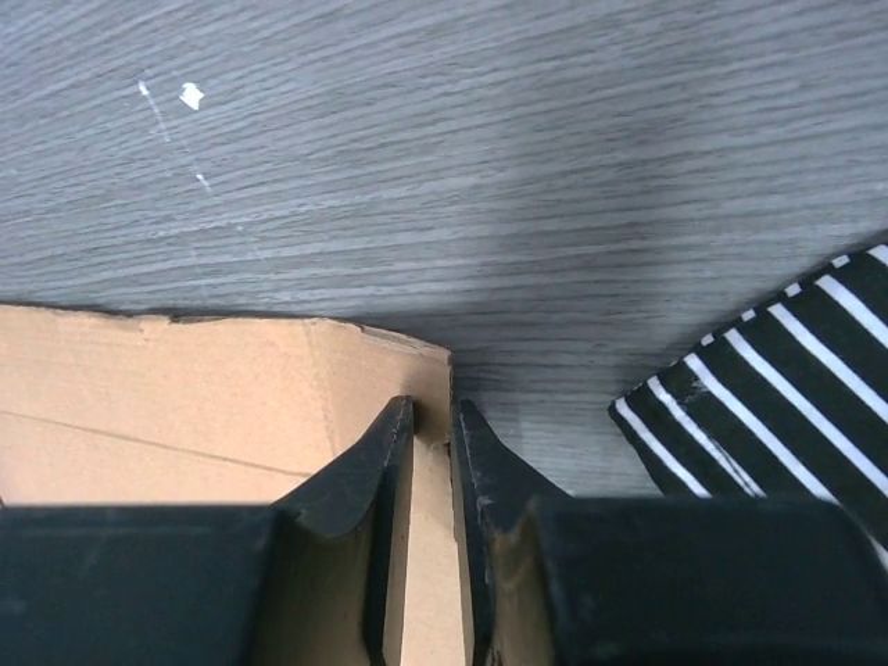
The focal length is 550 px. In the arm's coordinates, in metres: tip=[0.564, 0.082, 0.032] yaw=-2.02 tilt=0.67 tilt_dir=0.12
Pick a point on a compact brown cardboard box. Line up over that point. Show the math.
Compact brown cardboard box: at (128, 410)
Spot straight below the gripper: (440, 393)
Gap right in the picture ~ -0.145 m
Gap up in the picture ~ -0.035 m
Picture right, in the arm's axes = (cos(yaw), sin(yaw)) = (cos(-2.02), sin(-2.02)) = (-0.434, -0.901)
Picture up, in the arm's axes = (-sin(yaw), cos(yaw)) = (0.901, -0.434)
Move = gap right * picture right + gap up * picture up = -0.145 * (-0.434, -0.901) + (-0.035) * (0.901, -0.434) = (0.031, 0.146) m
New position = tip + move = (0.564, 0.082) + (0.031, 0.146) = (0.595, 0.228) m
Length of the move = sqrt(0.031**2 + 0.146**2) = 0.149 m
Lined up before the move (within 0.02 m)? 0.149 >= 0.02, so no
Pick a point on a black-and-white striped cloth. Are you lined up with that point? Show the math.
Black-and-white striped cloth: at (772, 408)
Spot straight below the gripper: (440, 393)
Gap right in the picture ~ 0.080 m
Gap up in the picture ~ 0.014 m, ignoring height (the point only appears below the landing spot because of the viewpoint)
Picture right, in the arm's axes = (cos(yaw), sin(yaw)) = (cos(-2.02), sin(-2.02)) = (-0.434, -0.901)
Picture up, in the arm's axes = (-sin(yaw), cos(yaw)) = (0.901, -0.434)
Move = gap right * picture right + gap up * picture up = 0.080 * (-0.434, -0.901) + 0.014 * (0.901, -0.434) = (-0.022, -0.078) m
New position = tip + move = (0.564, 0.082) + (-0.022, -0.078) = (0.542, 0.004) m
Length of the move = sqrt((-0.022)**2 + (-0.078)**2) = 0.081 m
Lined up (within 0.02 m)? 0.081 >= 0.02, so no
